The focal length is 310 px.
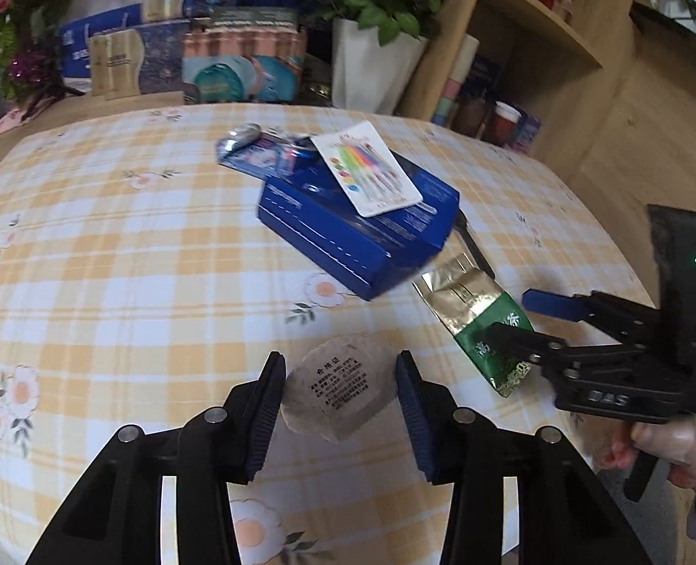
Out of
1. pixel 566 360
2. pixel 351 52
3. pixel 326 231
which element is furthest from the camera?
pixel 351 52

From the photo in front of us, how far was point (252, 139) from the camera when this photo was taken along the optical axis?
0.298m

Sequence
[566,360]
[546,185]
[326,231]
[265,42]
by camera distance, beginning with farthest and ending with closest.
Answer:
[546,185] > [265,42] > [326,231] > [566,360]

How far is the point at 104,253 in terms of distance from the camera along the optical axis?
18.3cm

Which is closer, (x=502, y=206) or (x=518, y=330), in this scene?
(x=518, y=330)

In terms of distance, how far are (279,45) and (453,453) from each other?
0.513 metres

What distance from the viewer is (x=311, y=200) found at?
0.205 m

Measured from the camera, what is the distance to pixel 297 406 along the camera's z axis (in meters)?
0.111

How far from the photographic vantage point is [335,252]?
0.210m

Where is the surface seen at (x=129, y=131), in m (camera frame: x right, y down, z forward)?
(-0.297, -0.207, 0.299)

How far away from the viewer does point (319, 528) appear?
11.9 centimetres

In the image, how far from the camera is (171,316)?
0.172 metres

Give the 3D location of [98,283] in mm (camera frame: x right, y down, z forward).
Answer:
(-181, 1, 167)

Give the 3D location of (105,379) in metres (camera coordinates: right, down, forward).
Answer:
(-0.144, 0.059, 0.133)

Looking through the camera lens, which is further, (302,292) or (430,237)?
(430,237)

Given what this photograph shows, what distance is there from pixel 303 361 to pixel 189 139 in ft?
1.067

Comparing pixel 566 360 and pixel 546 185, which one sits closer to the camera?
pixel 566 360

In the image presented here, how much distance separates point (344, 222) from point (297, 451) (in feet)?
0.471

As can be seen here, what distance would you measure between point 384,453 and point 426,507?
0.044m

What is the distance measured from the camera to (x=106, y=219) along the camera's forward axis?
20.3cm

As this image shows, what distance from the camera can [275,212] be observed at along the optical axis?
226 mm

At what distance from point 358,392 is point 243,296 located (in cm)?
12.0

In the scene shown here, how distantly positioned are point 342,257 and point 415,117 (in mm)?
453
